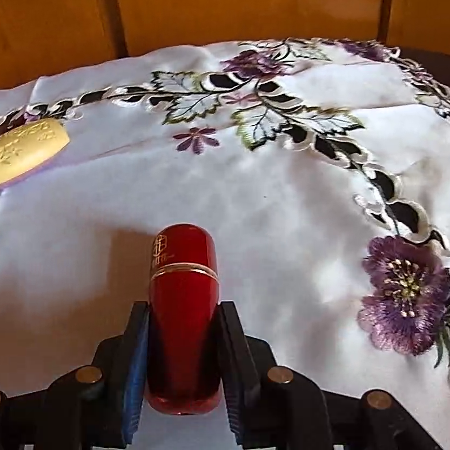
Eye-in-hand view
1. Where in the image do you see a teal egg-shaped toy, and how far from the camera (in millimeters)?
no teal egg-shaped toy in this image
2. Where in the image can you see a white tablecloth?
(60, 279)
